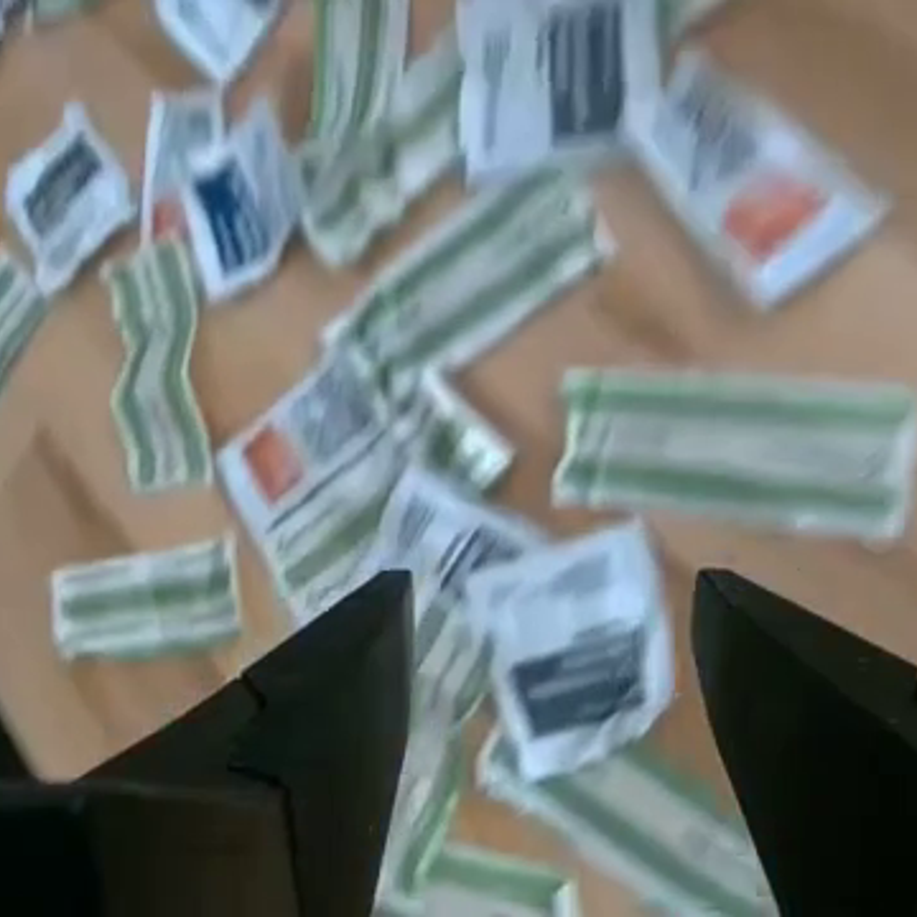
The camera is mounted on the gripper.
Query: Considering only the image's vertical axis, to reach the green-and-white strip, which way does the white sachet need to move?
(1) down
(2) up
Result: 2
Query: Based on the photo, is the white sachet too wide to grip with fingers that open to 3 inches?
(1) Yes
(2) No
Result: 2
Query: Toward the green-and-white strip: must the white sachet shift left or right in the frame?
(1) left
(2) right
Result: 2
